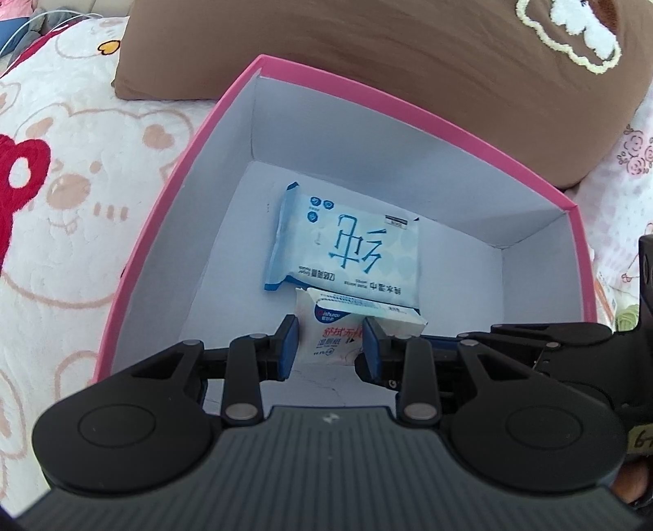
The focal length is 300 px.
Q: Judge whether the spot at pixel 183,206 lies more than 0.049m away from the camera.
A: yes
Q: Say the depth of the spot at pixel 195,62. Tell me briefly.
A: Estimated at 0.196m.
Q: the depth at the spot at pixel 323,36? Answer in a sentence.
A: It's roughly 0.190m from the lens.
Q: how about the spot at pixel 164,393, is it farther than 0.04m from the camera
A: yes
Q: The spot at pixel 542,221 vs the spot at pixel 406,133, which is nearer the lens? Tell me briefly.
A: The spot at pixel 406,133.
Q: i need the depth for the spot at pixel 450,288
Tell me briefly.
A: Depth: 0.234m.
